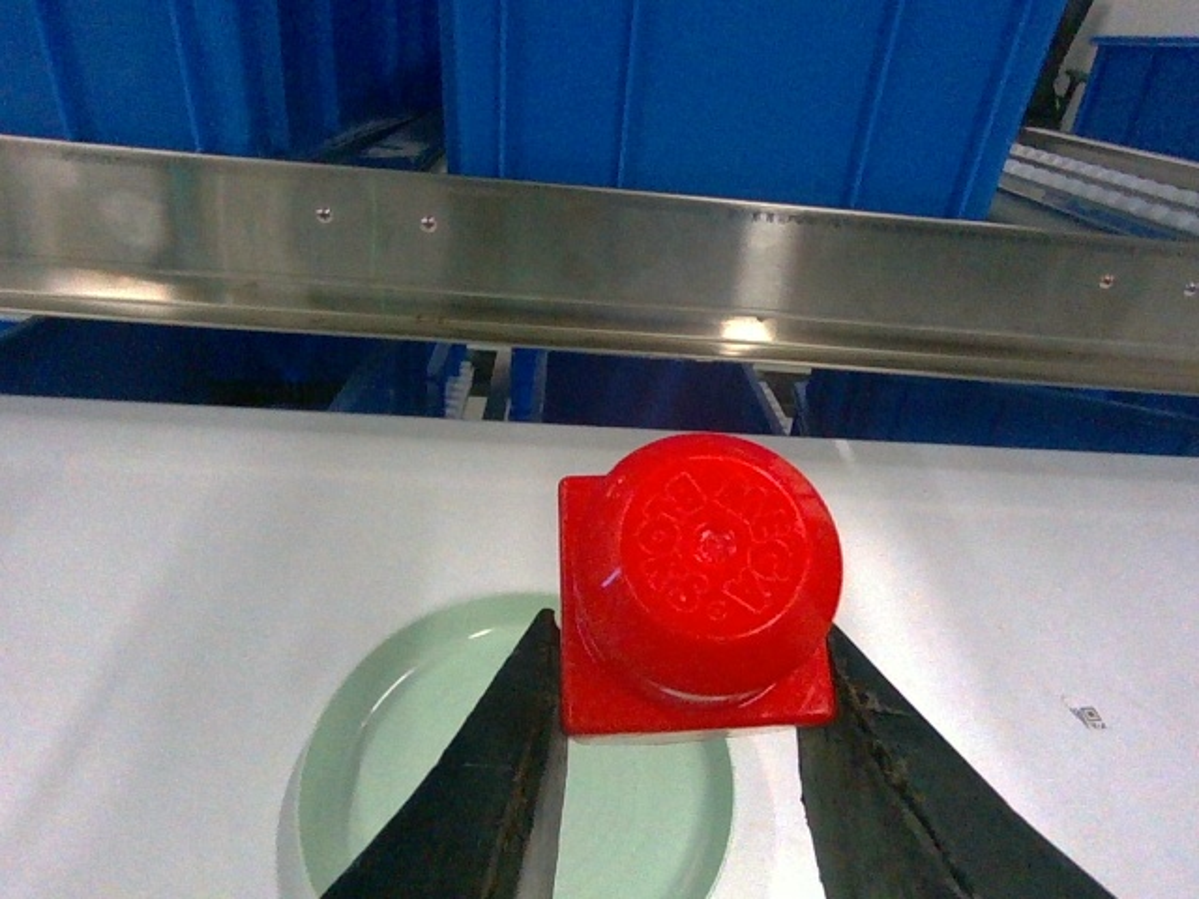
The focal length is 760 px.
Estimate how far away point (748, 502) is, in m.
0.079
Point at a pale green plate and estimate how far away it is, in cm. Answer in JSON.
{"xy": [413, 748], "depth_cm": 33.0}
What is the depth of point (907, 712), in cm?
7.8
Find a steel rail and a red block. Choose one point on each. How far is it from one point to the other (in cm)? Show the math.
Steel rail: at (562, 263), depth ≈ 42.4 cm
Red block: at (703, 562), depth ≈ 7.4 cm
Offset across the image ≈ 12.8 cm
Depth offset = 42.4 − 7.4 = 35.0 cm
Distance = √(offset across the image² + depth offset²) = √(12.8² + 35.0²) = 37.3 cm
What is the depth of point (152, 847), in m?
0.293
